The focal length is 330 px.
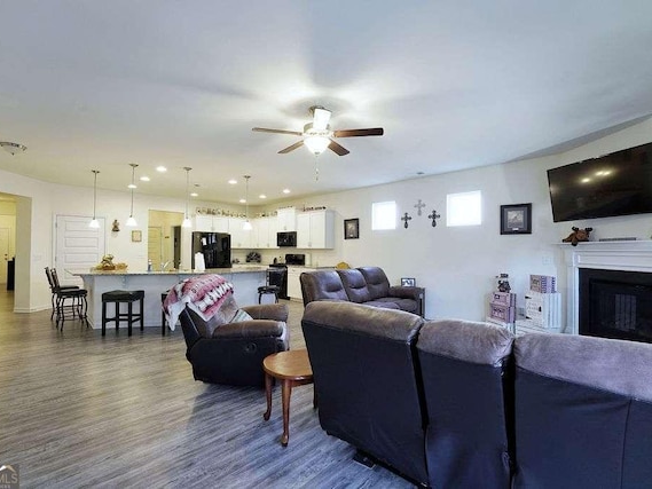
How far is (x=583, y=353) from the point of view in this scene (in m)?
1.19

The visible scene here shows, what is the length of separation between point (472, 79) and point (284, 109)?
5.40 ft

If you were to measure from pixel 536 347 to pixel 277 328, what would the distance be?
78.5 inches

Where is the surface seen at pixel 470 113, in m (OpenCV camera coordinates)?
(1.43, -1.30, 3.37)

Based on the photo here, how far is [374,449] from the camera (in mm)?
1897

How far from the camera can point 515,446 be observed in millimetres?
1398

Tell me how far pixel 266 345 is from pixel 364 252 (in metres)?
4.77

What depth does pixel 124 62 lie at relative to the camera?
2334 mm

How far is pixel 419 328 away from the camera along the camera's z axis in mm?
1596

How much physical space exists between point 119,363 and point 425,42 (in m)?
4.21

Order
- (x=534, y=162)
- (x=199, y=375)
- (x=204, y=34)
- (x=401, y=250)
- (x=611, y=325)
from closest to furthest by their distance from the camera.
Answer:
(x=204, y=34) → (x=199, y=375) → (x=611, y=325) → (x=534, y=162) → (x=401, y=250)

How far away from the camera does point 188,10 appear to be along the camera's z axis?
1.86m

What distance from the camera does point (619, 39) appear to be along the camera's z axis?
7.31 ft

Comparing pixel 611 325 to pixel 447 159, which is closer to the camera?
pixel 611 325

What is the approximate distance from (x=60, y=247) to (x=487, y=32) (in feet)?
26.9

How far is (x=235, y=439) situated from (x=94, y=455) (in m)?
0.85

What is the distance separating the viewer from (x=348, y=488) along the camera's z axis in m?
1.82

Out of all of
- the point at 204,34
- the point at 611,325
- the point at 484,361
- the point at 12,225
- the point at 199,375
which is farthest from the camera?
the point at 12,225

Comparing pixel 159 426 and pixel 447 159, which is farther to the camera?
pixel 447 159

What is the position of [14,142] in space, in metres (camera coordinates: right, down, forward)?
(-3.95, -1.29, 4.03)

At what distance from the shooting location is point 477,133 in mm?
3931

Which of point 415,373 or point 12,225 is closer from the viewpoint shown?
point 415,373

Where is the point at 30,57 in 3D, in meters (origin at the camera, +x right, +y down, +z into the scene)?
(-2.08, -1.32, 2.25)
